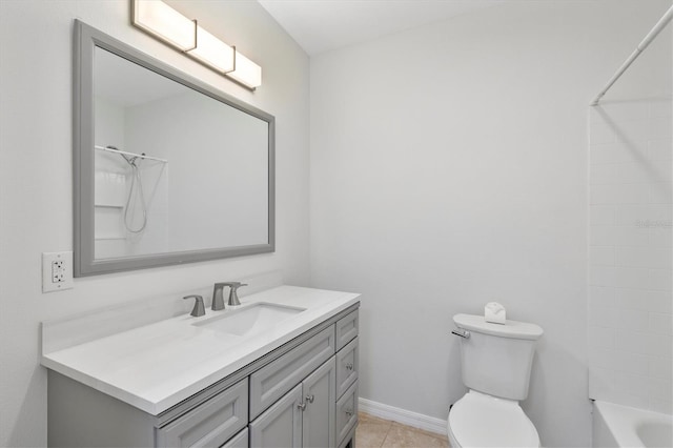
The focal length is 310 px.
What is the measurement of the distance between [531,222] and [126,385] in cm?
190

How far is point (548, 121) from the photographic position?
1.69 m

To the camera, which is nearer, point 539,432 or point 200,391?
point 200,391

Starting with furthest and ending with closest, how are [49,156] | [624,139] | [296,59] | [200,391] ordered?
[296,59], [624,139], [49,156], [200,391]

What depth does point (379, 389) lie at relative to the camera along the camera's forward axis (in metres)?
2.12

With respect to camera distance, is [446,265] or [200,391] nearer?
[200,391]

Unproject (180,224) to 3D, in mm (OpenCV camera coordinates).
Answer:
(-694, 2, 1391)

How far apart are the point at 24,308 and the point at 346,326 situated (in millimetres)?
1236

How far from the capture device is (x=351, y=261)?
221 centimetres

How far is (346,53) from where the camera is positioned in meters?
2.23

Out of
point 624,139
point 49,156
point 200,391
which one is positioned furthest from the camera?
point 624,139

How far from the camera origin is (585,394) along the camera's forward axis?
1615mm

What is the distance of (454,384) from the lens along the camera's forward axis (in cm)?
190

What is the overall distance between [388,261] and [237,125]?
4.10ft

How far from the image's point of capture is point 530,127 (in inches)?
67.9

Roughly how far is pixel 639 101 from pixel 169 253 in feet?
7.52

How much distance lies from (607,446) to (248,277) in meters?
1.89

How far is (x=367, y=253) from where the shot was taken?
216 centimetres

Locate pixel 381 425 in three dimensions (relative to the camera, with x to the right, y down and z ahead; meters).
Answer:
(0.29, 1.30, 2.02)

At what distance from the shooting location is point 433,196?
1957mm

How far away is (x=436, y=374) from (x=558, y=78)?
1.83 metres

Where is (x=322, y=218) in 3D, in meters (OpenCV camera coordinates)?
(-0.11, -0.04, 2.31)

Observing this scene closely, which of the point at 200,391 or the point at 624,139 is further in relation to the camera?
the point at 624,139
